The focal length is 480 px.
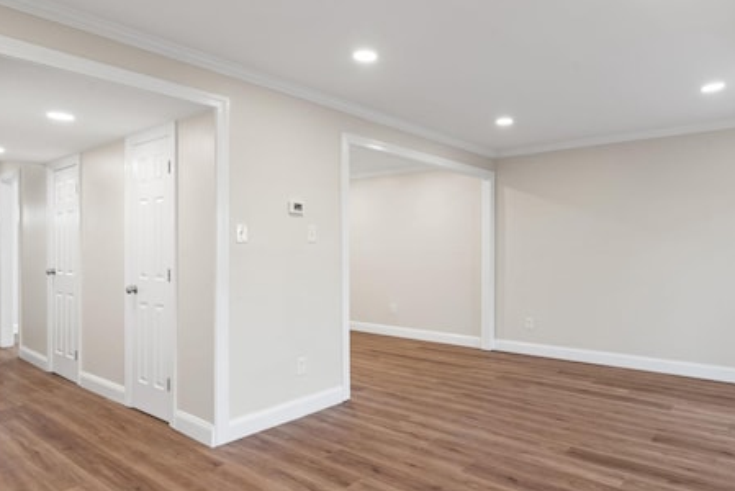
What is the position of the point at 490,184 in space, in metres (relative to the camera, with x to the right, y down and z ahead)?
(1.59, -0.79, 6.00)

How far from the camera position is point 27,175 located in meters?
6.00

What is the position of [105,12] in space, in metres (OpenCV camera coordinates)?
(-1.36, -1.23, 2.71)

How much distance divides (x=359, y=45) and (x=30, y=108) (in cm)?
232

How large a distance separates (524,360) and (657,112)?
9.85ft

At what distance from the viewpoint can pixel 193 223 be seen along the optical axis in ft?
11.6

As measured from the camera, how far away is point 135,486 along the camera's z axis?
2814mm

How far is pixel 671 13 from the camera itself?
2360 mm

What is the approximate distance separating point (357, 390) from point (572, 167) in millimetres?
3420

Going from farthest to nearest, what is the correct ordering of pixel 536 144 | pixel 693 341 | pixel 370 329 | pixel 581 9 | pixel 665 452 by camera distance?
pixel 370 329, pixel 536 144, pixel 693 341, pixel 665 452, pixel 581 9

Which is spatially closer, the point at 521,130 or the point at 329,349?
the point at 329,349

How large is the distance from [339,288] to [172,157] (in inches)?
63.5

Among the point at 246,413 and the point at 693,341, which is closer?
the point at 246,413

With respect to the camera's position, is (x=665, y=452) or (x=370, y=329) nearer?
(x=665, y=452)

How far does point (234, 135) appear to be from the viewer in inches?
135

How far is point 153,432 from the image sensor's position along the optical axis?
3612mm

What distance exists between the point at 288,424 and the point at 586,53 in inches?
130

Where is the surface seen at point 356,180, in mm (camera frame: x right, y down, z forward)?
(-144, -1035, 7746)

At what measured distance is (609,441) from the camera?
3082mm

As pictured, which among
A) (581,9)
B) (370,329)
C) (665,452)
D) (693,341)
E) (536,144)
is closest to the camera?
(581,9)

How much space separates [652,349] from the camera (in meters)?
4.72

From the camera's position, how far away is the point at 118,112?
3.56 metres

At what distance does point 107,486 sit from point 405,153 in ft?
11.3
